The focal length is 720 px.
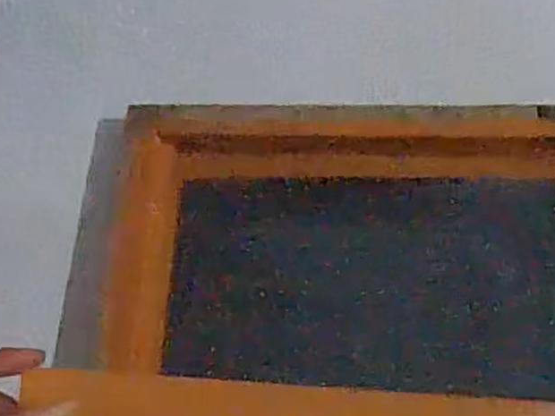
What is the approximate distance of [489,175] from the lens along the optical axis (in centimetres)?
62.7

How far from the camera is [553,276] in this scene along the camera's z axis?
1.922 ft

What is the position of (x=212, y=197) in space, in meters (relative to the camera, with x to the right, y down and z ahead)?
(-0.058, -0.009, 0.652)

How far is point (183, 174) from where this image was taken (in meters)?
0.653

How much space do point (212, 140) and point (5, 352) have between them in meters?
0.316

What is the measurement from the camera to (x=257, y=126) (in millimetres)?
669

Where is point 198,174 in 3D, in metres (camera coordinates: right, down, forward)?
(-0.071, -0.029, 0.655)

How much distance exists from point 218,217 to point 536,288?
282 mm

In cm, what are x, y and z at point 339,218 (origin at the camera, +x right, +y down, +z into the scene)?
(5.7, 1.0, 64.9)

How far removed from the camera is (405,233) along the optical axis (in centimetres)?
63.9

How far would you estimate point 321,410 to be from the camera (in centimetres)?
56.6

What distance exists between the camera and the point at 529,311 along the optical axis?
0.589 metres

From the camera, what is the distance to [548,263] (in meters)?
0.590

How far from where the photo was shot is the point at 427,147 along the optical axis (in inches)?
25.63

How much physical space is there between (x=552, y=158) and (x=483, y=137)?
0.062 m
